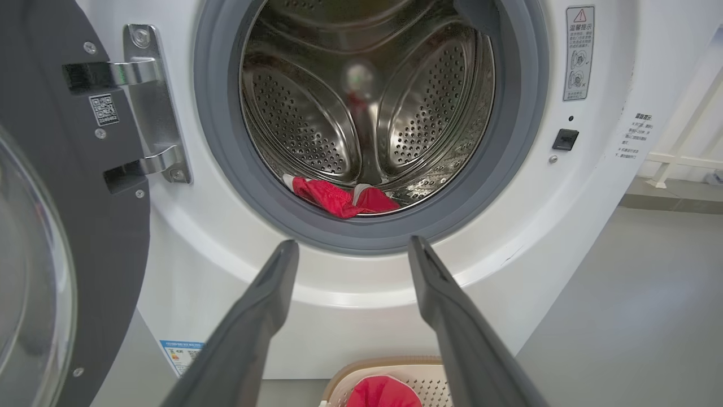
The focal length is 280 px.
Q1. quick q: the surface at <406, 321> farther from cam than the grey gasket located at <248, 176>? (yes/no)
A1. Yes

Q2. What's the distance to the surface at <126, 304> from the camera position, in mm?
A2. Roughly 231 millimetres from the viewpoint.

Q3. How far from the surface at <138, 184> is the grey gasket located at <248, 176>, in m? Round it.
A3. They're about 0.09 metres apart.

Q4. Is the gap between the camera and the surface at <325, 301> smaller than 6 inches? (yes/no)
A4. No

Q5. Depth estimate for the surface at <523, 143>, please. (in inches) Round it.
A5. 11 inches, roughly.

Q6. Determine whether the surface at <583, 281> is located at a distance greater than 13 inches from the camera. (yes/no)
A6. Yes

